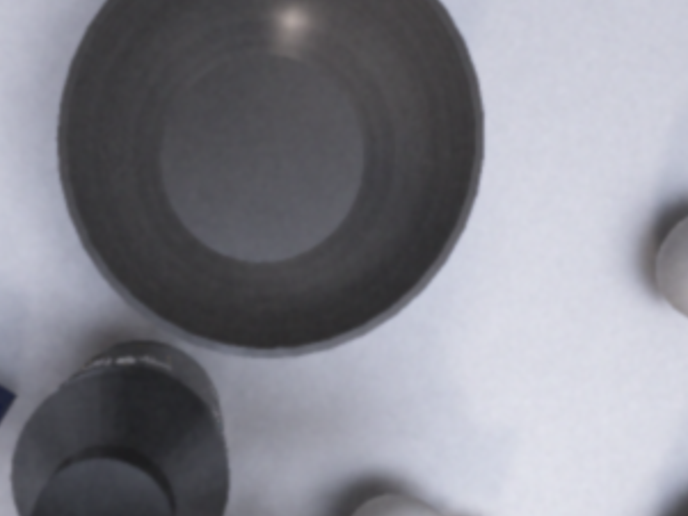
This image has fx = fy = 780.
(1) Find out if the point at [81, 341] is farther than 40 centimeters from the camera
True or false?
Solution: false
(2) Tell me the distance from the viewpoint to the bottle at [122, 466]. Measure in cm. A rough figure will do.
Solution: Somewhere near 15 centimeters.
(3) Could you tell me how far apart the bowl at [270, 138] and the bottle at [122, 466] really are? Measure in cm. A rough figure will do.
Solution: 15 centimeters
(4) What's the distance between the point at [618, 375] and the point at [540, 76]? Measure in cm. A rough figure will do.
Solution: Just about 11 centimeters.
(5) Is the bowl at [270, 138] nearer than 50 centimeters to the camera or not? True or false?
Solution: true
(6) From this vantage point, how far off is the point at [540, 76]? Measure in cm. A rough figure will do.
Solution: Looks like 30 centimeters.
